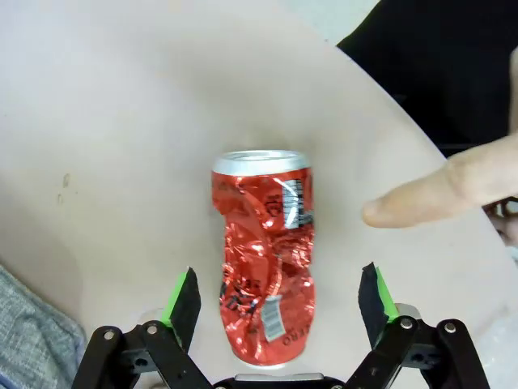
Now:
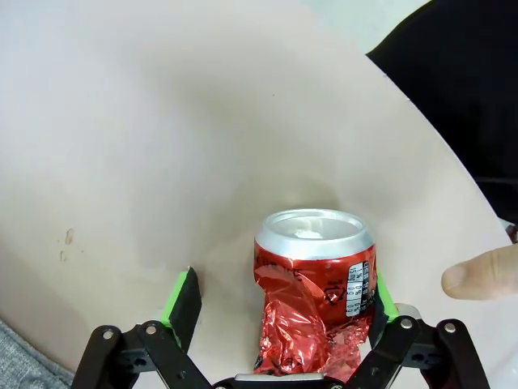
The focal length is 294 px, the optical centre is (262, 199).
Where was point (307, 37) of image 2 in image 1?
[257, 14]
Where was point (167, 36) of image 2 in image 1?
[145, 19]
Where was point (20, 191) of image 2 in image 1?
[27, 147]
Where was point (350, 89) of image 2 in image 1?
[293, 53]
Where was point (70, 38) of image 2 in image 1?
[70, 23]
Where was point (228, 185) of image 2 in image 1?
[193, 133]
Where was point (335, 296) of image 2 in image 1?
[275, 210]
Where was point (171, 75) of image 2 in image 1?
[149, 49]
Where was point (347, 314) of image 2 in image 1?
[286, 226]
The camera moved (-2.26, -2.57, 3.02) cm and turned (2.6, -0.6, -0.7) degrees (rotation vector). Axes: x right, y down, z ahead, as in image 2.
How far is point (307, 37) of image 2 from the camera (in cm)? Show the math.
In image 1: (257, 14)
Lens distortion: too large to triangulate
Depth by eye ≈ 13.0 cm
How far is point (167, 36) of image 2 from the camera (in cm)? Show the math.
In image 1: (145, 19)
Lens distortion: too large to triangulate
Depth by eye ≈ 12.0 cm
